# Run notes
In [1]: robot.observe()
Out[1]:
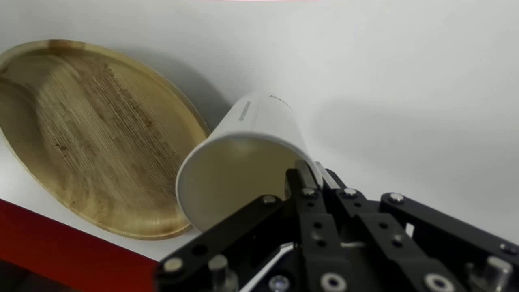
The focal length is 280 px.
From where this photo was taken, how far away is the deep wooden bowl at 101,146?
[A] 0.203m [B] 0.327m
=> B
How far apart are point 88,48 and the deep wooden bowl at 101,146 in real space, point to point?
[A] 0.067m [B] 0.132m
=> B
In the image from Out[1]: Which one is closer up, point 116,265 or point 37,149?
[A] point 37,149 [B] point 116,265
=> A
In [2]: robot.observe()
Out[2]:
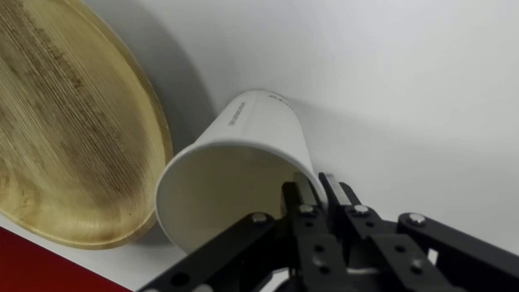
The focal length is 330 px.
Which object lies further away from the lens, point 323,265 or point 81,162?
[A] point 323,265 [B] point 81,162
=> B
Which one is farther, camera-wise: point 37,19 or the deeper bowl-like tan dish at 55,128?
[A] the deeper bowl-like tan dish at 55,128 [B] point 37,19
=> A
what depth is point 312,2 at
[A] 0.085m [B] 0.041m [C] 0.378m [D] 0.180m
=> D
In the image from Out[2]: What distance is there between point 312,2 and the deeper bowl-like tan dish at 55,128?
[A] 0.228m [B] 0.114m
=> A
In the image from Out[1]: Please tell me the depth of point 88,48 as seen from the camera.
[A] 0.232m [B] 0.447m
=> A
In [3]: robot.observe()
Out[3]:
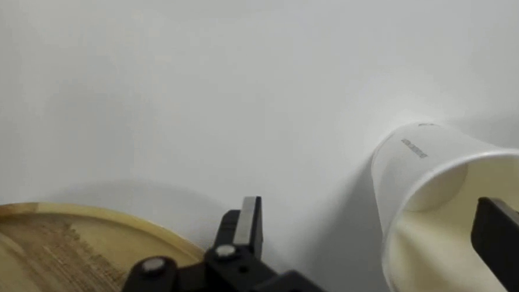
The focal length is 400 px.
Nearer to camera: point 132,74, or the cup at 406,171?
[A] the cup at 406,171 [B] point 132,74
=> A
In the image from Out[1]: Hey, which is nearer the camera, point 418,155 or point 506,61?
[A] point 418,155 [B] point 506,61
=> B
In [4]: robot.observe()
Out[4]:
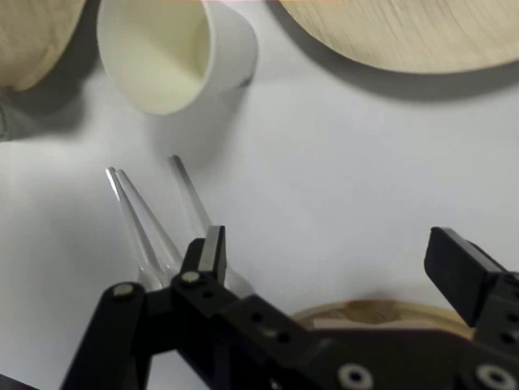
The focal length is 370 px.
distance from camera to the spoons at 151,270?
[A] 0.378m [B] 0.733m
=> A
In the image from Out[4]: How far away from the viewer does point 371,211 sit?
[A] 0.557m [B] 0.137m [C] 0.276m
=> C
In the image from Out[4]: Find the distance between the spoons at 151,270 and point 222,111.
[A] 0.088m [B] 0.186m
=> B
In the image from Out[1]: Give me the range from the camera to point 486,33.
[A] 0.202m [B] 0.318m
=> A
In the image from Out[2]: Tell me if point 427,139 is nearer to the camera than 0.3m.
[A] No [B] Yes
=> B
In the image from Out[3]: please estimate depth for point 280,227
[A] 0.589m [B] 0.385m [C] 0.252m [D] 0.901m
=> C
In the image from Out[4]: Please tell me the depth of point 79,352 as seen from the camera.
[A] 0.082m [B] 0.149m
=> A
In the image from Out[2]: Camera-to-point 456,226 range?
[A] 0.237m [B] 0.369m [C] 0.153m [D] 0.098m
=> A
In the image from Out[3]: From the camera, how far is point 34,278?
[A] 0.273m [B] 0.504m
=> A
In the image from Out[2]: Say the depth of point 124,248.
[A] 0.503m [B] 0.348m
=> B
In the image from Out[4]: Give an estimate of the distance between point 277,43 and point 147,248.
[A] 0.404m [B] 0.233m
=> B
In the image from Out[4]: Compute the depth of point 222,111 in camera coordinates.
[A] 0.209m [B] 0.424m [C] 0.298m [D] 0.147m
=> C
